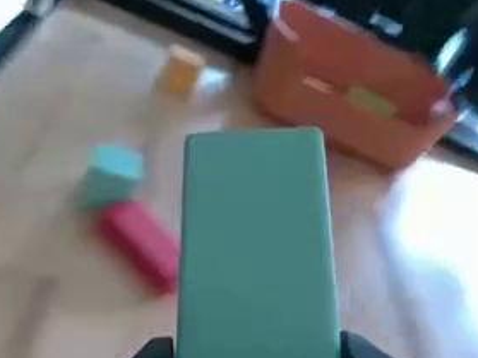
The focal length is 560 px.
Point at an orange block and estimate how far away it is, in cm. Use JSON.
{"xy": [184, 67], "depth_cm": 49.2}
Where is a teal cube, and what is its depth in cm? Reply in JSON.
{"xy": [115, 175], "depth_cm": 31.9}
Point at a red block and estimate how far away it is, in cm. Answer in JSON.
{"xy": [131, 228], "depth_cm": 31.5}
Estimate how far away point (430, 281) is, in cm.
43.5
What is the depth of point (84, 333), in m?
0.269
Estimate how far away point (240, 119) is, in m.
0.515
